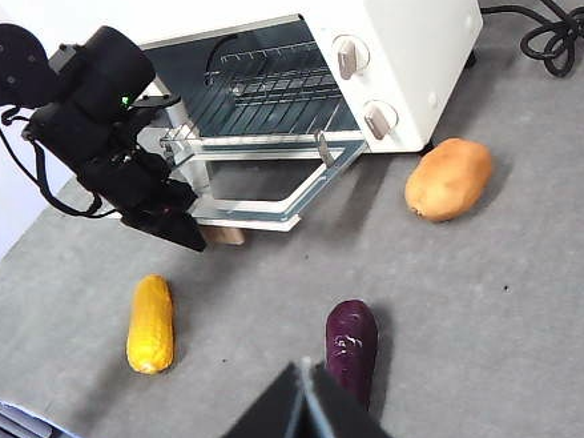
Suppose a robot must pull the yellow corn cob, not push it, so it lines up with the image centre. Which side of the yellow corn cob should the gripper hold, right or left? Right
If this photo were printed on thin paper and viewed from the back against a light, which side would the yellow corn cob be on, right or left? Right
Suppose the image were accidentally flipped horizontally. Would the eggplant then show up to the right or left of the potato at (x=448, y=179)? Right
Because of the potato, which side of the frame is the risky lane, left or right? Right
